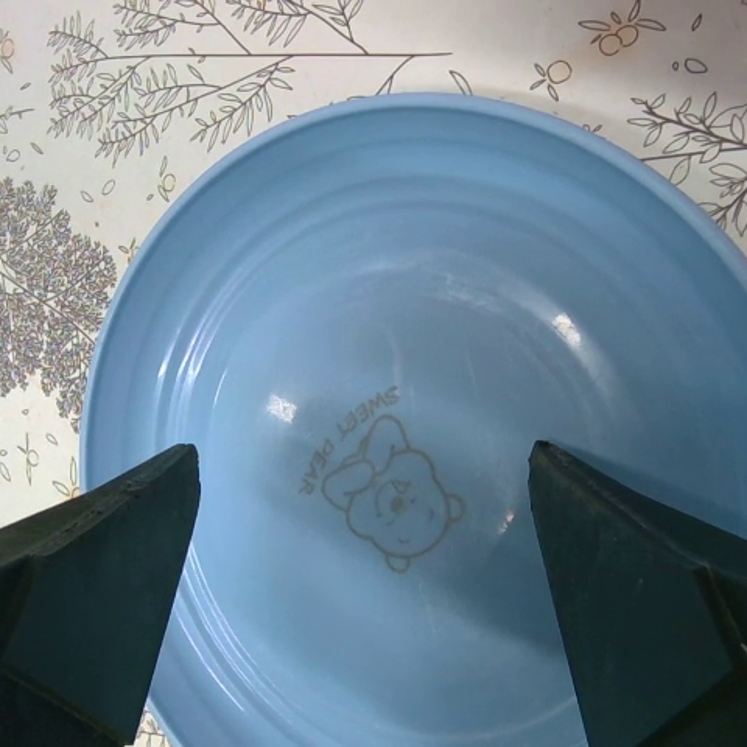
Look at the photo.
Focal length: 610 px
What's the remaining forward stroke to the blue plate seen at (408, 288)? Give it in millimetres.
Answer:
Approximately 49 millimetres.
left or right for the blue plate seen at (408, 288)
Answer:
Should be right.
